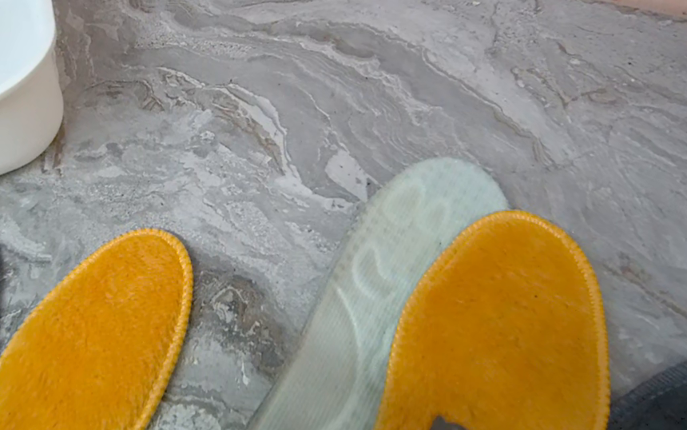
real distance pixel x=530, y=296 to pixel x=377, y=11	22.8 cm
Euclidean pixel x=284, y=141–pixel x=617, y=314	18.2 cm
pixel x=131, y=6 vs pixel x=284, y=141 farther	Pixel x=131, y=6
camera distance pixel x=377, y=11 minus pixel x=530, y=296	13.3 cm
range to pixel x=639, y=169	34.5 cm
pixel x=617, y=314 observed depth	29.7 cm
